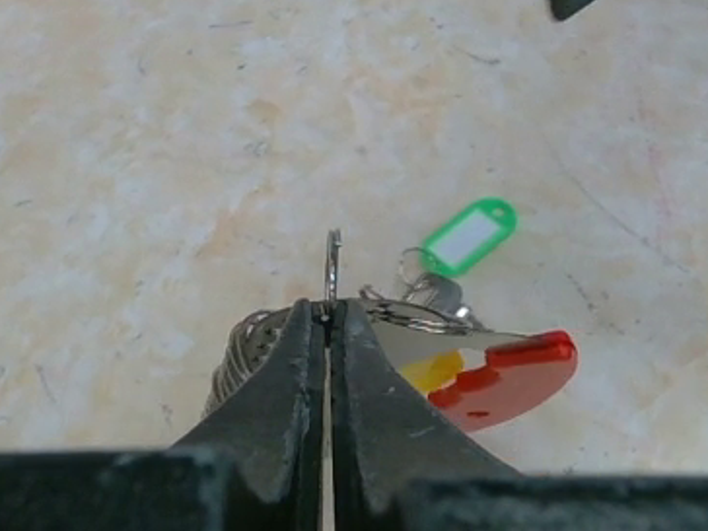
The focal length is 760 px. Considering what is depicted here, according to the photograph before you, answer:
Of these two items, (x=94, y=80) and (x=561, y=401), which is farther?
(x=94, y=80)

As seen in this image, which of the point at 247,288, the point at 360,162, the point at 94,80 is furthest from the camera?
the point at 94,80

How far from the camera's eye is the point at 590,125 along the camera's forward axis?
35.5cm

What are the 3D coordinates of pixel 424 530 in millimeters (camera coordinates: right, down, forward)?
(3, 12, 35)

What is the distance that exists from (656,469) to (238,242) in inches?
7.43

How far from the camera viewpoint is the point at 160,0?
0.447m

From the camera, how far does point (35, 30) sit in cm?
44.3

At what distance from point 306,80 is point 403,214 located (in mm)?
103

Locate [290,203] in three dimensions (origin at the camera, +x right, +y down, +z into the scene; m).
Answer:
(-0.029, -0.029, 0.348)

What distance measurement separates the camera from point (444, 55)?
1.288 feet

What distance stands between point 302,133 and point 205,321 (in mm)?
110

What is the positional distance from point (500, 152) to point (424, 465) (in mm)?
290

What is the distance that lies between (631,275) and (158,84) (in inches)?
10.14

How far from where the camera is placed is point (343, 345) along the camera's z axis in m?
0.120

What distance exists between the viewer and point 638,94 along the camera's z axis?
0.363 m

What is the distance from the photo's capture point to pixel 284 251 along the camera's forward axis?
0.333 m

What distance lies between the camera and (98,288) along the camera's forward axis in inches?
13.05

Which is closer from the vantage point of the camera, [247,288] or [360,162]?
[247,288]

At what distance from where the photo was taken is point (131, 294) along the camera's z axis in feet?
1.077

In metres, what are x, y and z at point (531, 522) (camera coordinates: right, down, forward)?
(0.008, 0.011, 0.033)

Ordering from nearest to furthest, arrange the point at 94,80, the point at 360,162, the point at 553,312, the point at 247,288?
the point at 553,312
the point at 247,288
the point at 360,162
the point at 94,80

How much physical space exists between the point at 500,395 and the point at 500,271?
13.0 cm

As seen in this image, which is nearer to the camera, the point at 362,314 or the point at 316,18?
the point at 362,314
